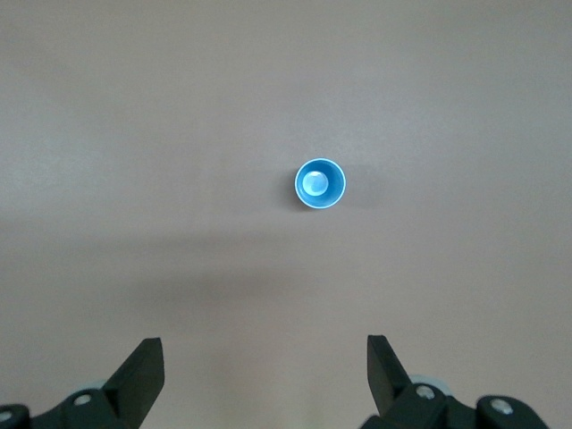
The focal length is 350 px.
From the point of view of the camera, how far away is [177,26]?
2.025 ft

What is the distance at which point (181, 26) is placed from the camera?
0.617 metres

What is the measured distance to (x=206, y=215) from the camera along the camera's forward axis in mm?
653

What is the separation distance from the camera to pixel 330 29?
61.3 cm

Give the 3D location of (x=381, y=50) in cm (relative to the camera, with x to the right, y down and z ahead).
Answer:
(16.6, -29.6, 61.4)

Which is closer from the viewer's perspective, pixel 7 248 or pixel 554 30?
pixel 554 30

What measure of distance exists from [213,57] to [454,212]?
52.6 cm

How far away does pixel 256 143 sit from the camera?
2.090 ft

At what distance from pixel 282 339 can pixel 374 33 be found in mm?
592

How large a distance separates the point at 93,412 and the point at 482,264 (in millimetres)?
697

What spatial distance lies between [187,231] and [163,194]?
0.084 meters

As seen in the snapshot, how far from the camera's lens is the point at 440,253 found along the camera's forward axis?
650 millimetres

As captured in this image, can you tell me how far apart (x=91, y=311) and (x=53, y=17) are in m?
0.552

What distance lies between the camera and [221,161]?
0.642m

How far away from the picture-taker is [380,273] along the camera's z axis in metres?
0.657

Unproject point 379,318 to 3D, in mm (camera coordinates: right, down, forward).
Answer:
(176, 198, 666)

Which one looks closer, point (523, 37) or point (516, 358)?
point (523, 37)

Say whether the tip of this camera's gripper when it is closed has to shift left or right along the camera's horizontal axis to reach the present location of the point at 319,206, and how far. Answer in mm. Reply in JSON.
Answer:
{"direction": "right", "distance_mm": 66}

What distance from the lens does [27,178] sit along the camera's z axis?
65.2cm

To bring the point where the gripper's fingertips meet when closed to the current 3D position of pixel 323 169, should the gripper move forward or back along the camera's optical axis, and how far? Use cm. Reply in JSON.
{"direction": "forward", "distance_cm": 45.7}

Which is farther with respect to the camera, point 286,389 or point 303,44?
point 286,389

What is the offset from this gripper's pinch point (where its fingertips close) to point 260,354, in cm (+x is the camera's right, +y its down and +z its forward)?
(-4.4, 21.3, 51.5)

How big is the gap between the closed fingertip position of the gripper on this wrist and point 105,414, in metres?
0.079

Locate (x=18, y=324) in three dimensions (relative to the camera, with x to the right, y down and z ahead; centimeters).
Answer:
(-53.7, 21.7, 68.1)

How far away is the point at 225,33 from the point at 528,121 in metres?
0.570
